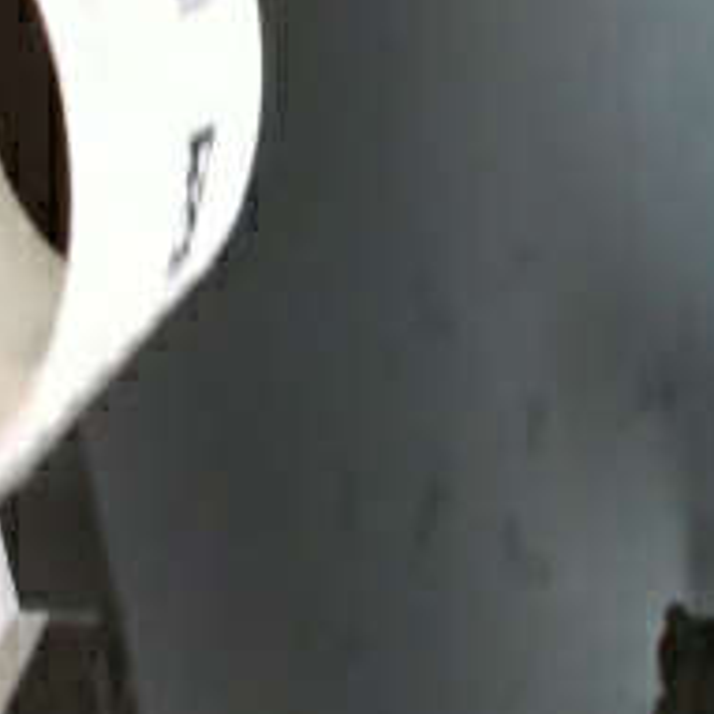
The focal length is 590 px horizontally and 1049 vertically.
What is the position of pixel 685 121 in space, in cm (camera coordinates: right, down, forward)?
(10.6, -4.3, 19.2)

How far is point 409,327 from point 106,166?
12.3 cm

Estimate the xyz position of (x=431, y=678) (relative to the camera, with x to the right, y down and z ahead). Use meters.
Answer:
(0.029, 0.069, 0.227)

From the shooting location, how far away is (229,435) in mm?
204

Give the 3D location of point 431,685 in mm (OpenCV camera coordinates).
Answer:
(29, 71, 227)

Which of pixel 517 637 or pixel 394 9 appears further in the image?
pixel 517 637

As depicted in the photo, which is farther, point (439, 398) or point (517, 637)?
point (517, 637)

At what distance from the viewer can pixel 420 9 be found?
0.18 metres

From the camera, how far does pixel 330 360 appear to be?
201 millimetres

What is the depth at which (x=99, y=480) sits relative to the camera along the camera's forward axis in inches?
8.03

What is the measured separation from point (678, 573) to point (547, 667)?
0.172 ft

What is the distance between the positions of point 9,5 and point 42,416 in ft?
0.36

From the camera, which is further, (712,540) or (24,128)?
(712,540)

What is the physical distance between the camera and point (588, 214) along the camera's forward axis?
19.6 cm

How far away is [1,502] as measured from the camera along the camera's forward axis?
0.20 metres

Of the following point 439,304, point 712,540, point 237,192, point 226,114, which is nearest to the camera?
point 226,114

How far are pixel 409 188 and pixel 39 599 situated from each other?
154 millimetres

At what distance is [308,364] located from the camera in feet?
0.66

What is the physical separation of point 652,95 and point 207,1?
139 mm

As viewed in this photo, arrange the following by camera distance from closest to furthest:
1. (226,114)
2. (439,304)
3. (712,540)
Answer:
(226,114), (439,304), (712,540)

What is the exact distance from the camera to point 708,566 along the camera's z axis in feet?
0.73

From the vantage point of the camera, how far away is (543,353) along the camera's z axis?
204 mm

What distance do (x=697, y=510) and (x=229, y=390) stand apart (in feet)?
0.56
